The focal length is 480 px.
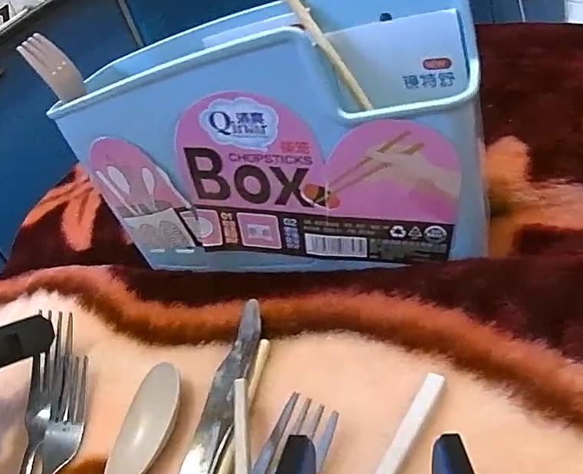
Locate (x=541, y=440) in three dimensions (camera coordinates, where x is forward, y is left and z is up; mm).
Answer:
(118, -74, -59)

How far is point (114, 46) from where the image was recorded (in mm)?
692

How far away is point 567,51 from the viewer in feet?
1.030

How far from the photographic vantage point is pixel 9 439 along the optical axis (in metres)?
0.205

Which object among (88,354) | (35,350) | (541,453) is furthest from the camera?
(88,354)

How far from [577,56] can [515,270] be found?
0.244m

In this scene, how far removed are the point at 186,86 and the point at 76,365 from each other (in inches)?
5.59

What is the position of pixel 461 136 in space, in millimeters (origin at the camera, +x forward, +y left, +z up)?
(157, -58, 37)

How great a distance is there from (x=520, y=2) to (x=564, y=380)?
134.3 centimetres

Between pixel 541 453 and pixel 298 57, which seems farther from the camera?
pixel 298 57

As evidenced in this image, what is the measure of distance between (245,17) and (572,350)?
198 millimetres

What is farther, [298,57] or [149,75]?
[149,75]

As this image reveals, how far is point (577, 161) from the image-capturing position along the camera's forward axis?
0.690 feet

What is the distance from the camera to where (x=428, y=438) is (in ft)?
0.436

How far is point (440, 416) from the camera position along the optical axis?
0.137 meters

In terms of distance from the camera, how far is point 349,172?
17.5 cm

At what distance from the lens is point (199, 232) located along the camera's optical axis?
0.729ft

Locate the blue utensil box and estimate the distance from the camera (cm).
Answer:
(292,155), 17.6 cm
